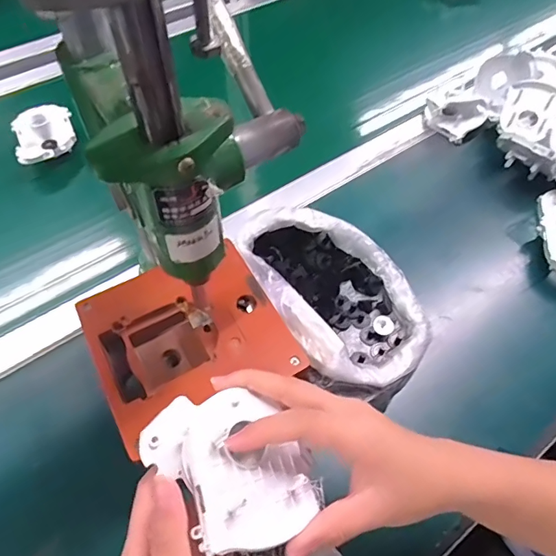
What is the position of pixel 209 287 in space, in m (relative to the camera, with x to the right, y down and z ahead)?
(-0.061, 0.008, 0.400)

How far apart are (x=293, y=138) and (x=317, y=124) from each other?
906 millimetres

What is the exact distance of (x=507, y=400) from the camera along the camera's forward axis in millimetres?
418

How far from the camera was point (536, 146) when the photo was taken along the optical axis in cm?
53.2

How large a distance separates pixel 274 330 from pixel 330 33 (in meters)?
0.874

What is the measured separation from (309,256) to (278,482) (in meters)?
0.277

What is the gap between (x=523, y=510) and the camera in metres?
0.283

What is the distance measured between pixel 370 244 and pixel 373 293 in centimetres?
5.1

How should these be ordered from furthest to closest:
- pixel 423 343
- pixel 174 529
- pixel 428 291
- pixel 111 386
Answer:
pixel 428 291 → pixel 423 343 → pixel 111 386 → pixel 174 529

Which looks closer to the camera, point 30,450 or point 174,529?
point 174,529

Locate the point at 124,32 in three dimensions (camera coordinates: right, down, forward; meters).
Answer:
(-0.059, -0.095, 0.174)

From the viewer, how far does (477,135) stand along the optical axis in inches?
24.59

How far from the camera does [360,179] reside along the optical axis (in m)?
0.573

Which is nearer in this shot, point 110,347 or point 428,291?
point 110,347

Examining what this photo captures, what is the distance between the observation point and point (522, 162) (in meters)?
0.570

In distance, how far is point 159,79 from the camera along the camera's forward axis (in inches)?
7.58

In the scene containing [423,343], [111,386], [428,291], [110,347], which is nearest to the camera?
[111,386]

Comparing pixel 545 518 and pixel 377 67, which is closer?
pixel 545 518

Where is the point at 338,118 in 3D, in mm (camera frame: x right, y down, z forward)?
(150, -394, 1117)

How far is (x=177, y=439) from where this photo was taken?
0.838 feet

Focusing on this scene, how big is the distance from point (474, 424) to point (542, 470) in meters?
0.099

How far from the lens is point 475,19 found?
0.889 m

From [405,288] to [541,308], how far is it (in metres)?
0.151
